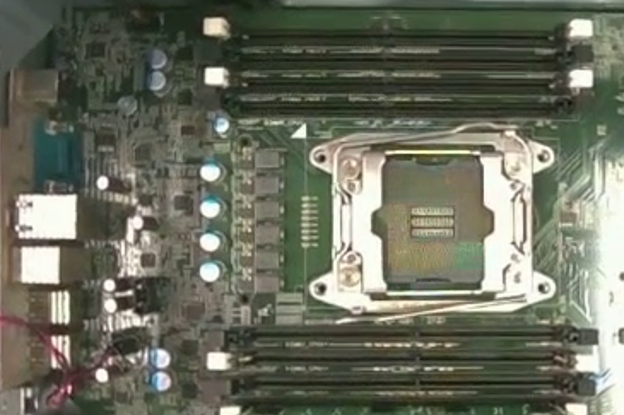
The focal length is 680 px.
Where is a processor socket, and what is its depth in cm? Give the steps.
Position in the image: (433, 209)
Edges: (334, 224), (532, 220)
Apparent span = √((532 - 334)² + (224 - 220)²) = 198 px
True span ≈ 8.4 cm
Distance = focal length × true span / apparent span = 680 × 8.4 / 198 = 28.8 cm
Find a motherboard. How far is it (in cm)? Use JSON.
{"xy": [371, 238], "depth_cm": 28.2}
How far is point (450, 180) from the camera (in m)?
0.29
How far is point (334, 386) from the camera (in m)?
0.29
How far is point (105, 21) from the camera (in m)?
0.29
